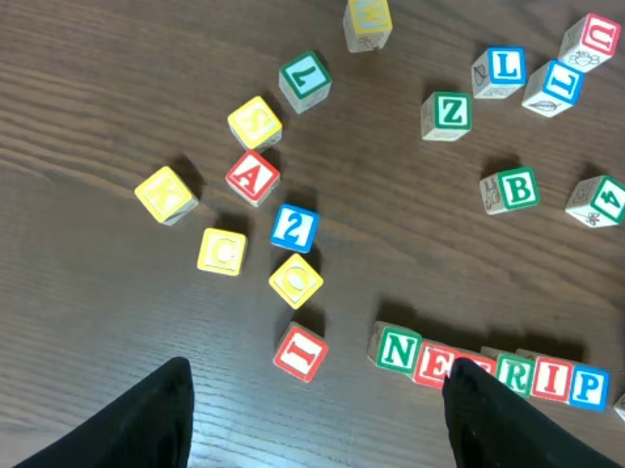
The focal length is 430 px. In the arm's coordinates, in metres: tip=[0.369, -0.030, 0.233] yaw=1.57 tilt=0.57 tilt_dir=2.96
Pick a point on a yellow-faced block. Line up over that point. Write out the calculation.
Yellow-faced block: pixel (296, 279)
Spot straight below the gripper: (278, 306)
Gap right in the image ≈ 0.012 m
Gap up in the image ≈ 0.021 m
Image right, in the arm's axes = (cos(yaw), sin(yaw)) = (cos(1.57), sin(1.57)) = (0.001, 1.000)
Image up, in the arm's axes = (-sin(yaw), cos(yaw)) = (-1.000, 0.001)
Move = gap right × image right + gap up × image up = 0.012 × (0.001, 1.000) + 0.021 × (-1.000, 0.001) = (-0.021, 0.012) m
New position = tip + move = (0.369, -0.030) + (-0.021, 0.012) = (0.348, -0.018) m
Distance to move = √((-0.021)² + 0.012²) = 0.024 m
Already lined up (within 0.02 m)? 0.024 ≥ 0.02, so no
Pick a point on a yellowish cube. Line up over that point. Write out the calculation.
Yellowish cube: pixel (169, 199)
Spot straight below the gripper: (278, 306)
Gap right in the image ≈ -0.079 m
Gap up in the image ≈ 0.077 m
Image right, in the arm's axes = (cos(yaw), sin(yaw)) = (cos(1.57), sin(1.57)) = (0.001, 1.000)
Image up, in the arm's axes = (-sin(yaw), cos(yaw)) = (-1.000, 0.001)
Move = gap right × image right + gap up × image up = -0.079 × (0.001, 1.000) + 0.077 × (-1.000, 0.001) = (-0.077, -0.079) m
New position = tip + move = (0.369, -0.030) + (-0.077, -0.079) = (0.292, -0.109) m
Distance to move = √((-0.077)² + (-0.079)²) = 0.110 m
Already lined up (within 0.02 m)? 0.110 ≥ 0.02, so no
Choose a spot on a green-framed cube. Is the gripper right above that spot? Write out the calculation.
Green-framed cube: pixel (448, 106)
Spot straight below the gripper: (278, 306)
Gap right in the image ≈ 0.127 m
Gap up in the image ≈ 0.155 m
Image right, in the arm's axes = (cos(yaw), sin(yaw)) = (cos(1.57), sin(1.57)) = (0.001, 1.000)
Image up, in the arm's axes = (-sin(yaw), cos(yaw)) = (-1.000, 0.001)
Move = gap right × image right + gap up × image up = 0.127 × (0.001, 1.000) + 0.155 × (-1.000, 0.001) = (-0.155, 0.127) m
New position = tip + move = (0.369, -0.030) + (-0.155, 0.127) = (0.214, 0.097) m
Distance to move = √((-0.155)² + 0.127²) = 0.200 m
Lined up (within 0.02 m)? 0.200 ≥ 0.02, so no
